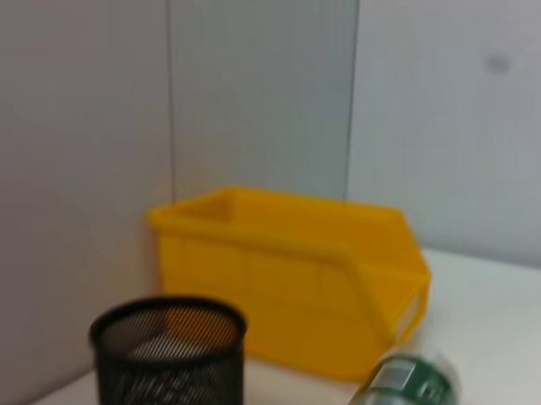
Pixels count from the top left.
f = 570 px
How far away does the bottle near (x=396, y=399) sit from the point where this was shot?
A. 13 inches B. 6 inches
A
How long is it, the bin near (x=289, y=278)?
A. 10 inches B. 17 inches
A
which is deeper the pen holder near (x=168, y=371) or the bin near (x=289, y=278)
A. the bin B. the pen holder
A
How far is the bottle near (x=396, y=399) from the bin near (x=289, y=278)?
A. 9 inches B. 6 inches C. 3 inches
B
